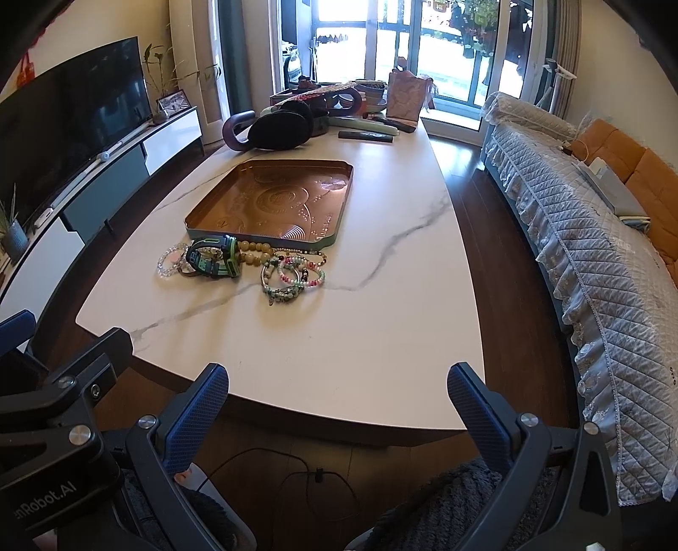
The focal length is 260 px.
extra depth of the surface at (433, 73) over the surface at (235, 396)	198.3 centimetres
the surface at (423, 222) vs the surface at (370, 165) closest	the surface at (423, 222)
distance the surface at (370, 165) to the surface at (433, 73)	312.0 centimetres
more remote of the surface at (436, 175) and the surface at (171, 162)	the surface at (171, 162)
